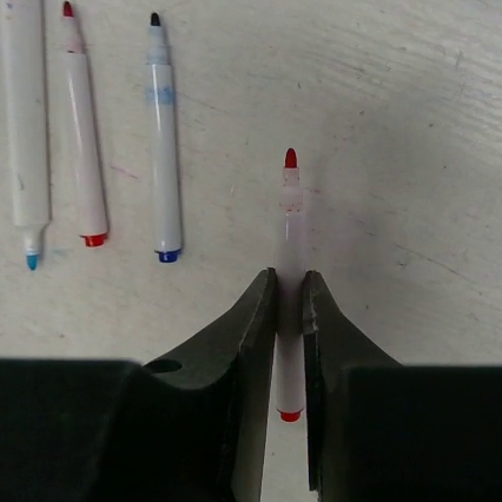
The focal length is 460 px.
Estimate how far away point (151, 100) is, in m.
0.160
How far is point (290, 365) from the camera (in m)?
0.144
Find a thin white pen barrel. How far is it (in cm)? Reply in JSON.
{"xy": [88, 183], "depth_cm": 17.4}
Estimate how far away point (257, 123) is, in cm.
16.1
